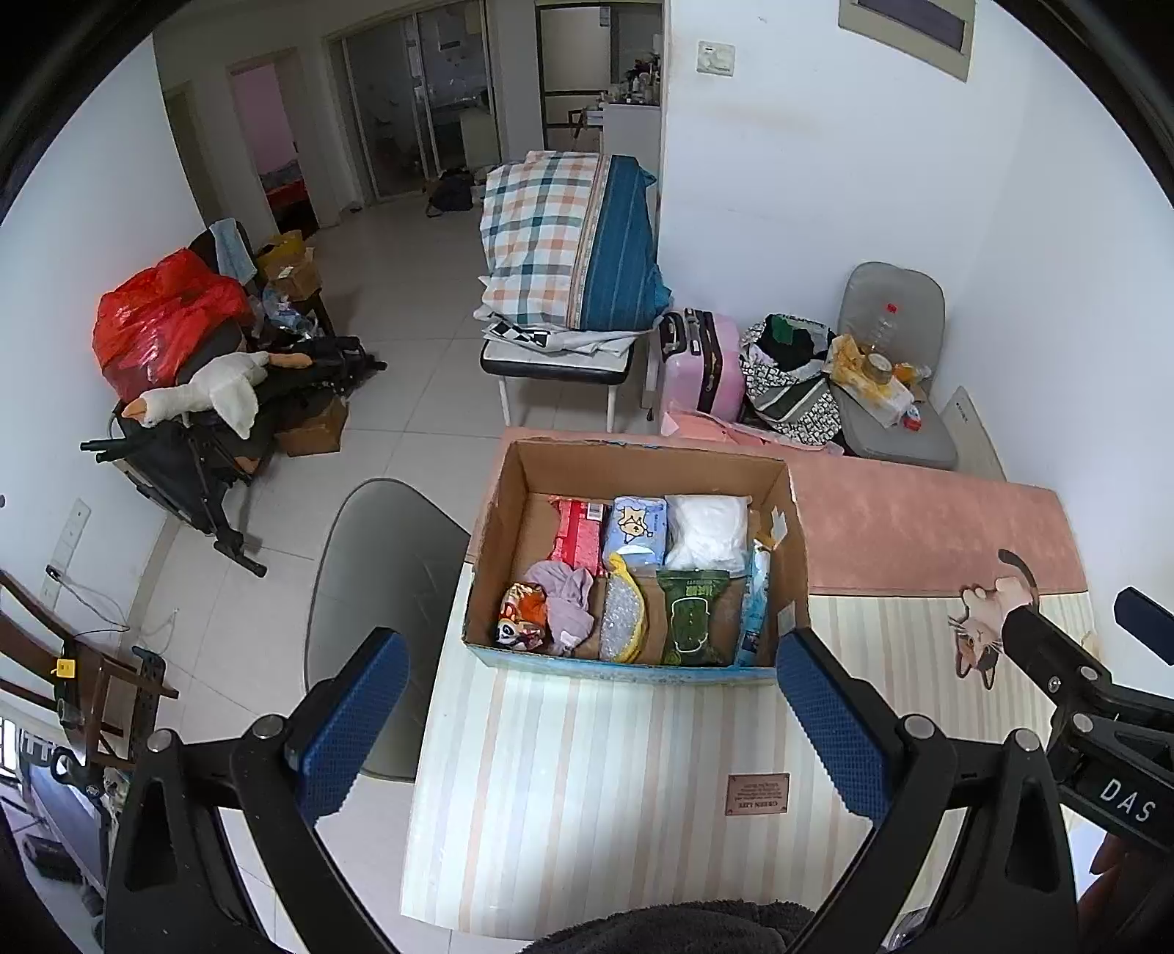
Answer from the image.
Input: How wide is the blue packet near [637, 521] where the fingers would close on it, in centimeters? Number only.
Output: 7.5
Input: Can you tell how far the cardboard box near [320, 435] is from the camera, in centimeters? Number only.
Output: 157.7
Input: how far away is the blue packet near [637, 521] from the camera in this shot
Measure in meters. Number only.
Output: 0.559
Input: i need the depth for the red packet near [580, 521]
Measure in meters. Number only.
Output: 0.547
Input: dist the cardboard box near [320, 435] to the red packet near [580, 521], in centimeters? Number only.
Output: 152.2
